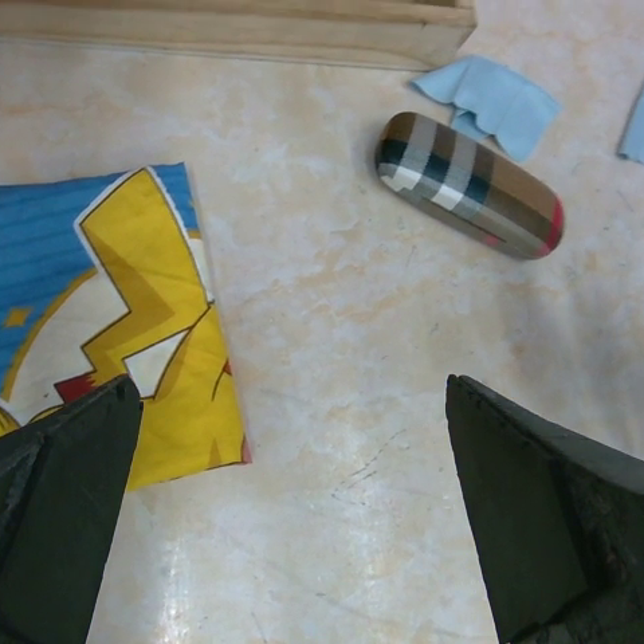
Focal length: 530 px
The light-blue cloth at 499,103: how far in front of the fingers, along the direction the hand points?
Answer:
Approximately 337 millimetres.
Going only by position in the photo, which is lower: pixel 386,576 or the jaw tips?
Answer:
Pixel 386,576.
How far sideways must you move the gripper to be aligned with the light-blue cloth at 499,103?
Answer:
170 millimetres right.
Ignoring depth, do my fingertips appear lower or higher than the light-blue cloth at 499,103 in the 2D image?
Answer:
Lower.
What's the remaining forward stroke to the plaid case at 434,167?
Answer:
Approximately 236 millimetres.
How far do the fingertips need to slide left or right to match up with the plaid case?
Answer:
97 millimetres right.
